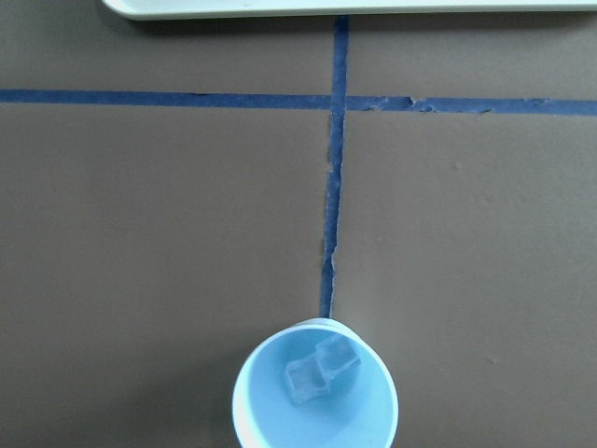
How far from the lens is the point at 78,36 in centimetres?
31.0

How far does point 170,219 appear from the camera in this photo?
29.8 cm

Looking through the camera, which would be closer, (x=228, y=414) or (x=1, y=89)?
(x=228, y=414)

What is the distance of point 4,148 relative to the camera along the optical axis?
311 millimetres

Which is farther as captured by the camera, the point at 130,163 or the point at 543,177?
the point at 130,163

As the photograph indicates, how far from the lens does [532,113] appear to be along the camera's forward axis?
0.280 m

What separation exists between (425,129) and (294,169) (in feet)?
0.299

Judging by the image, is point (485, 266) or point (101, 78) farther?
point (101, 78)

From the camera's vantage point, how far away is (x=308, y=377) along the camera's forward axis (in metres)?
0.277

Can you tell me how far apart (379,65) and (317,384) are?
21.4cm

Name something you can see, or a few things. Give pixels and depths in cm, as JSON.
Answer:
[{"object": "pale-blue cup", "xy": [270, 411], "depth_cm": 24.8}]

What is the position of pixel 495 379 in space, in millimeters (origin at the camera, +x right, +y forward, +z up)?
(125, 274, -100)

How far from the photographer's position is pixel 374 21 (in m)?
0.292

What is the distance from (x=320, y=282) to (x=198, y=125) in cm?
13.7

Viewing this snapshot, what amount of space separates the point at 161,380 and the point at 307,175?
0.170m

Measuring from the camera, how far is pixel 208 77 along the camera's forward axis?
300 millimetres

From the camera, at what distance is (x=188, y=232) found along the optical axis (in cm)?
29.6

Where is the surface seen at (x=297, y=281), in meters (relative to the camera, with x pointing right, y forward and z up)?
(-0.002, 0.288, -0.039)
